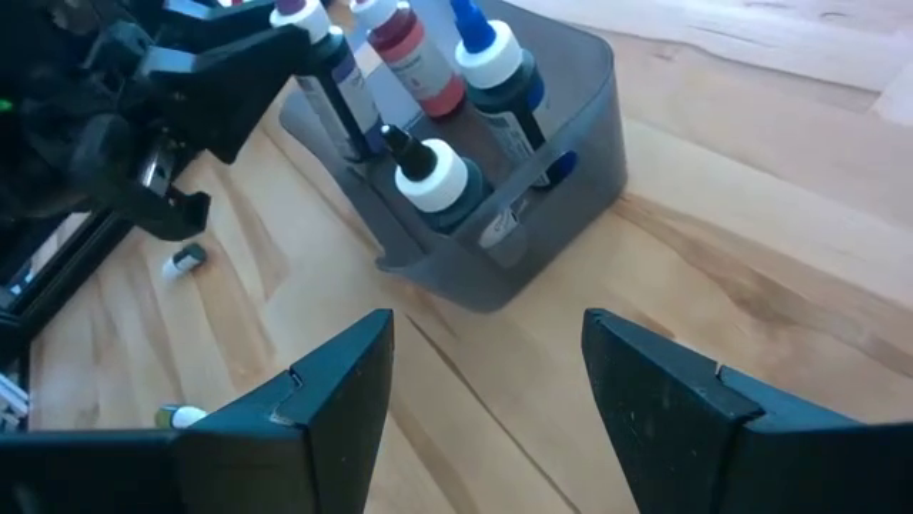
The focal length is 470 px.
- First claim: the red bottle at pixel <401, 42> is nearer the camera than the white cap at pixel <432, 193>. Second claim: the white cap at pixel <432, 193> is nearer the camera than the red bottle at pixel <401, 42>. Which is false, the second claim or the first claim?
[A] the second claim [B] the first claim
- B
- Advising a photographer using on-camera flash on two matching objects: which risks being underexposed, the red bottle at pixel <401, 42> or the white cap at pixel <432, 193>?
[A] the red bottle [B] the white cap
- A
